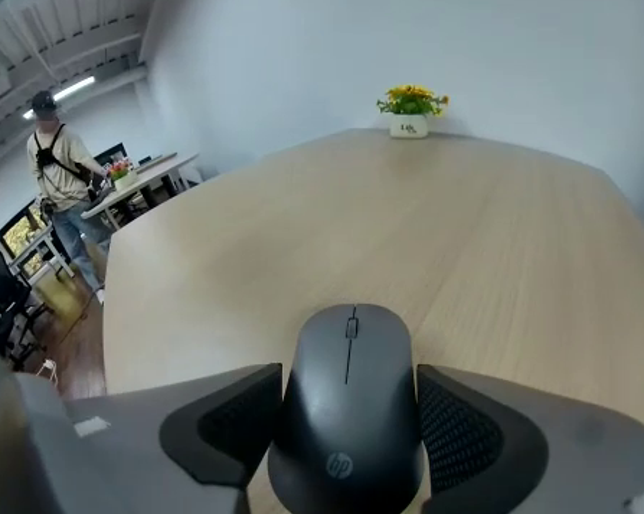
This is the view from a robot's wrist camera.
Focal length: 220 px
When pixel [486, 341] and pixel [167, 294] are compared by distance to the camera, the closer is pixel [486, 341].
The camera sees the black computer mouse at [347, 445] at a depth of 6.4cm.
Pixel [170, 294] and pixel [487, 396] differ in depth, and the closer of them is pixel [487, 396].
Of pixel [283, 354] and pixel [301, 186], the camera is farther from pixel [301, 186].
